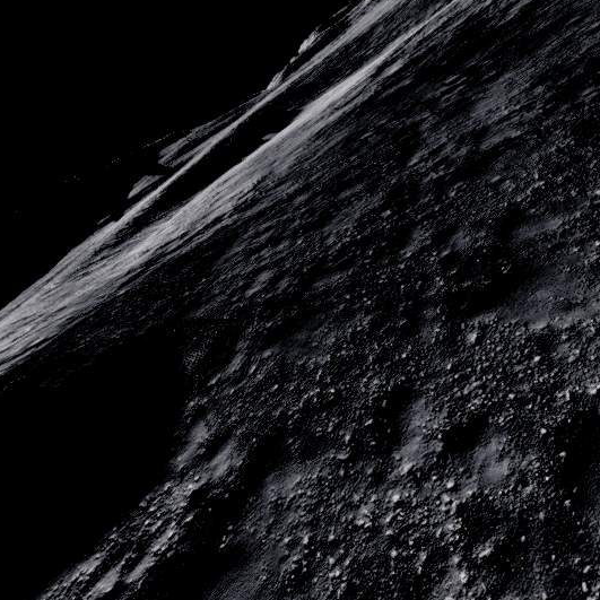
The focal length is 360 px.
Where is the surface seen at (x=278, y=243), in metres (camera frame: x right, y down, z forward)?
(-0.61, -1.71, 10.70)

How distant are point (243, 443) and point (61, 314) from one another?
1338 cm

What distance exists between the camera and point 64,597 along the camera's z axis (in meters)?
5.87

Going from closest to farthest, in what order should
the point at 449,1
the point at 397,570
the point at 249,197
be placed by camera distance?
the point at 397,570 → the point at 249,197 → the point at 449,1

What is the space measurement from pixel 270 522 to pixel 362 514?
133 cm

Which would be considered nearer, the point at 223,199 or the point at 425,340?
the point at 425,340

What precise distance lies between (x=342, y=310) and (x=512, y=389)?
334 centimetres

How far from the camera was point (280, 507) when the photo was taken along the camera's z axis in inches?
200

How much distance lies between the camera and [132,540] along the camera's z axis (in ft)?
19.7

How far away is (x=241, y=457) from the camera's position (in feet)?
19.8

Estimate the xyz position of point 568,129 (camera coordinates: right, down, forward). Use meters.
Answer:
(5.91, -3.77, 7.43)

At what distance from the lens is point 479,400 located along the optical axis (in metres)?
4.59

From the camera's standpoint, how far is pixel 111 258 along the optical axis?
2218cm

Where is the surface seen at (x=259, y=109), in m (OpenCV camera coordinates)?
(-5.17, -24.84, 45.89)

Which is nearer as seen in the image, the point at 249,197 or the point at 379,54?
the point at 249,197

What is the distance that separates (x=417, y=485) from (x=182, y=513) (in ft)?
12.2

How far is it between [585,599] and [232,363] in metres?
6.32

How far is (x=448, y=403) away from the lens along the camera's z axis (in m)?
4.79

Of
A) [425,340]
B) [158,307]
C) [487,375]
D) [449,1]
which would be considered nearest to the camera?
[487,375]

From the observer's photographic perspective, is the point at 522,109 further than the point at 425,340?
Yes

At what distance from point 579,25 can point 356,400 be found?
14383mm

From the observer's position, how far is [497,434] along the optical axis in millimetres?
4223

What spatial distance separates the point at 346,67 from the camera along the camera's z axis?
38.4 metres
